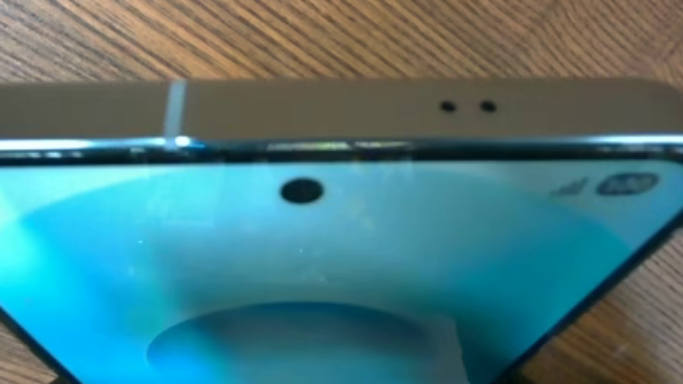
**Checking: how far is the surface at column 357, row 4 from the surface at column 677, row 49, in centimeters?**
9.5 cm

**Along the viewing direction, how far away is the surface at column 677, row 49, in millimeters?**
157 mm

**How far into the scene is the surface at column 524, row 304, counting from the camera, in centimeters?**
6.4 cm

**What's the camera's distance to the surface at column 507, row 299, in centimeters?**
6.4 cm

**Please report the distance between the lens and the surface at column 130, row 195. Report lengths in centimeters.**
4.4 cm

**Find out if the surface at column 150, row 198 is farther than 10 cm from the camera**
no

